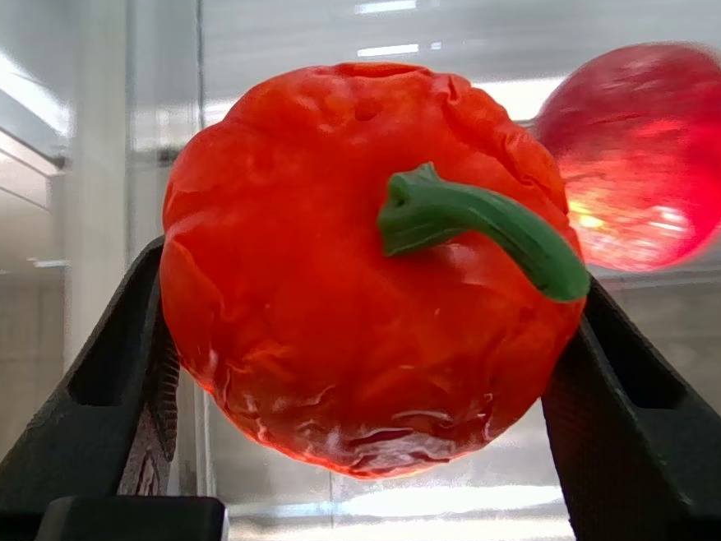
1. In three-dimensional space, how far apart are the surface at <34, 379> and the surface at <719, 288>?
About 141.7cm
2. Estimate the distance between the camera and the surface at <718, 374>.
About 109.4cm
3. Looking at this photo, what's the depth of the surface at <5, 341>?
About 109.3cm
4. What's the range from the camera to the surface at <719, 288>?
About 111.3cm
5. Estimate the distance between the camera and the surface at <709, 318>.
About 110.6cm
6. Under 200cm from the camera, the surface at <717, 353>? Yes or no?
Yes
7. The surface at <718, 374> from the surface at <5, 341>, distance?
About 146.1cm
8. Find the distance between the surface at <709, 318> and the surface at <718, 381>.
About 12.0cm
